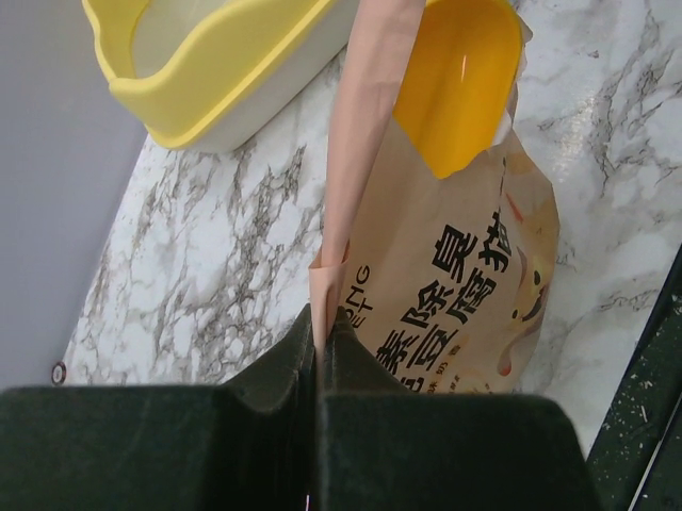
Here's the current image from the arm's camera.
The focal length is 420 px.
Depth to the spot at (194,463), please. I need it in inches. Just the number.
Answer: 1.3
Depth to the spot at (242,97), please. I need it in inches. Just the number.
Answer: 17.8
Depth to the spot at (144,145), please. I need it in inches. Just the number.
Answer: 26.5
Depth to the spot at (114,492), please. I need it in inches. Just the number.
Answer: 1.2
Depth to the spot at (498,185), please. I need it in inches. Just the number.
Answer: 7.9
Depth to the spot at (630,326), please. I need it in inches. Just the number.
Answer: 12.2
